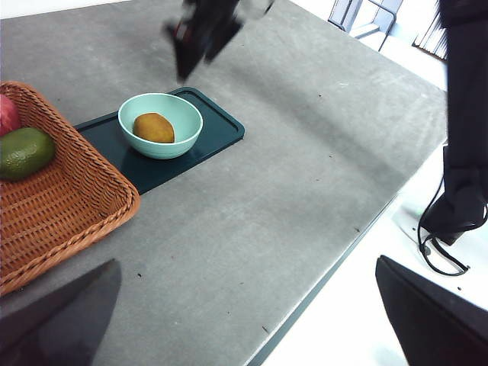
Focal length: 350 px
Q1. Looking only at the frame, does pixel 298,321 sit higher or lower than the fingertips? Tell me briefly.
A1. Pixel 298,321 is lower in the frame.

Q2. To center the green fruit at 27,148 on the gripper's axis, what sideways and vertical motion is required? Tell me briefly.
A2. Go 26.9 centimeters left and 3.6 centimeters down.

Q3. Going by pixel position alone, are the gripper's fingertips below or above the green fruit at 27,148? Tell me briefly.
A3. The gripper's fingertips appear below the green fruit at 27,148 in the picture.

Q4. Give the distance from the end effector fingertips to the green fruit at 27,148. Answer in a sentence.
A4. The Euclidean distance from the gripper fingertips to the green fruit at 27,148 is 40.8 centimeters.

